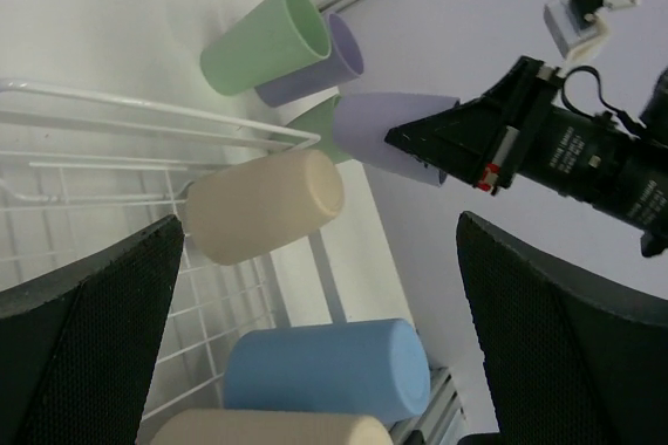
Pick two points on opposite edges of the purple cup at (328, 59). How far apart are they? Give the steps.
Real size ≈ 12.1 cm
Edges: (288, 102), (352, 35)
Size in the image = √((352 - 288)² + (102 - 35)²) = 93 px
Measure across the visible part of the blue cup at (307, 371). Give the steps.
Real size ≈ 13.9 cm
Edges: (226, 371), (428, 371)
Size in the image = 428 - 226 = 202 px
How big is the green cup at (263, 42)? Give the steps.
Real size ≈ 14.7 cm
Edges: (203, 72), (320, 14)
Size in the image = √((320 - 203)² + (72 - 14)²) = 131 px
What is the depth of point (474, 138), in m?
0.345
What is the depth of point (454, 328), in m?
0.814
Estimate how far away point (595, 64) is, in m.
0.718
